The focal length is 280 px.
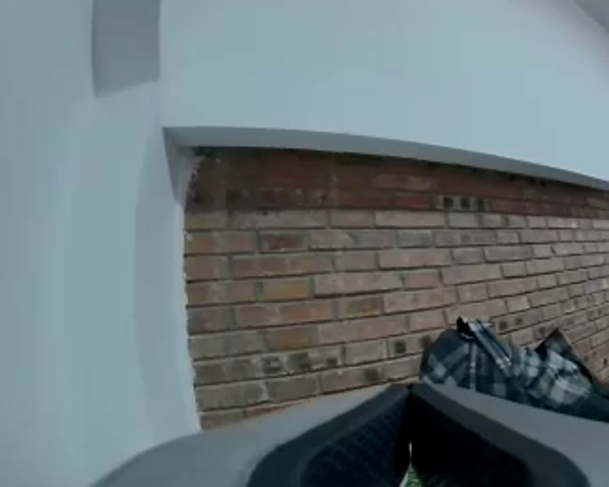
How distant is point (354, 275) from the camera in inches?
28.31

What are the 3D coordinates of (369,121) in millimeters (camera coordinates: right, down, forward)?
(141, -295, 638)

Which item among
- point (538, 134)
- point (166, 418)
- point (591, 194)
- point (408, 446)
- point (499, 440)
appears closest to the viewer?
point (499, 440)

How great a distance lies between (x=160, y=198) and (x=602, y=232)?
1.699 metres

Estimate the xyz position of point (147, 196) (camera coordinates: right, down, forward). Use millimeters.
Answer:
(-305, -87, 554)

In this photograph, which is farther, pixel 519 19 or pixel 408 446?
pixel 519 19

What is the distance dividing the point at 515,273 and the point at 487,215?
229mm

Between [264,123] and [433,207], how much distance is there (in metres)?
0.523

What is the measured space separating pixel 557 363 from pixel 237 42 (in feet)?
2.757

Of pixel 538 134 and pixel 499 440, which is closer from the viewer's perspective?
pixel 499 440

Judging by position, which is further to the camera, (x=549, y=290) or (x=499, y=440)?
(x=549, y=290)

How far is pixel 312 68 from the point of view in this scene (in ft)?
2.124

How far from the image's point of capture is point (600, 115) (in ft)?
2.666

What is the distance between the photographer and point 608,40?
3.502 ft

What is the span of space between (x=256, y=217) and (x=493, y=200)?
75.8cm

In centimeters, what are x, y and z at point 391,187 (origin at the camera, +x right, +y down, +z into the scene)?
(24.4, -16.5, 77.8)

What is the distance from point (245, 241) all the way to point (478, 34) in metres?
1.068

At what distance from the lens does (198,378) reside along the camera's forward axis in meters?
0.646

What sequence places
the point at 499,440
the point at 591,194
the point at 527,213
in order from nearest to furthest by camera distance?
the point at 499,440 < the point at 527,213 < the point at 591,194

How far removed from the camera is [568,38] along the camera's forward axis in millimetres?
910

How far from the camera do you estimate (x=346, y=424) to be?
0.077 m

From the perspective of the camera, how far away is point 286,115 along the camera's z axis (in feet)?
2.029

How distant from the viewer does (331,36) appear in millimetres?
672
